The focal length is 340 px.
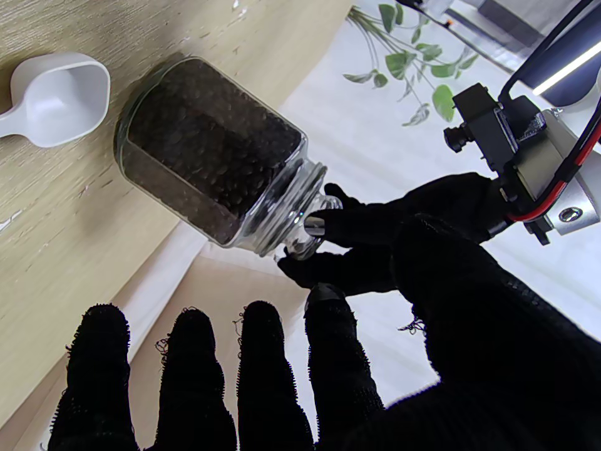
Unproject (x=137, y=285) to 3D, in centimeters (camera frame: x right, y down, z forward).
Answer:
(-27.3, 10.1, 54.8)

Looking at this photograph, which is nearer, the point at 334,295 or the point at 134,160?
the point at 334,295

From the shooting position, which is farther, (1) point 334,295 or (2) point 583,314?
(2) point 583,314

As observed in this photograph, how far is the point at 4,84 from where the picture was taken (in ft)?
0.45

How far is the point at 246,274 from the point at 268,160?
1.312ft

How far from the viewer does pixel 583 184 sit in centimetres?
21.2

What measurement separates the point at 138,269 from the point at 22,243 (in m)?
0.35

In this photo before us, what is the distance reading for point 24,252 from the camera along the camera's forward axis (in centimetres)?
22.8

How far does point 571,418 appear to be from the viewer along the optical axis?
0.05 m

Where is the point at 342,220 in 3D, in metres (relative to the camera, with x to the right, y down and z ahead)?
(0.032, -0.004, 0.271)

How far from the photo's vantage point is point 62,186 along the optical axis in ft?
0.73

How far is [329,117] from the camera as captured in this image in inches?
33.69

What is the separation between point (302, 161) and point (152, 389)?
1.445 feet

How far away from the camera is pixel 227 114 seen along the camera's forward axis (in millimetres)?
241

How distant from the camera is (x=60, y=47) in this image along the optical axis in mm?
154

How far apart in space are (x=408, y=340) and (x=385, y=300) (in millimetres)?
81

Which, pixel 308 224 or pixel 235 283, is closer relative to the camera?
pixel 308 224

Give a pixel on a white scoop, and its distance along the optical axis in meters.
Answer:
(37,108), 0.144 meters
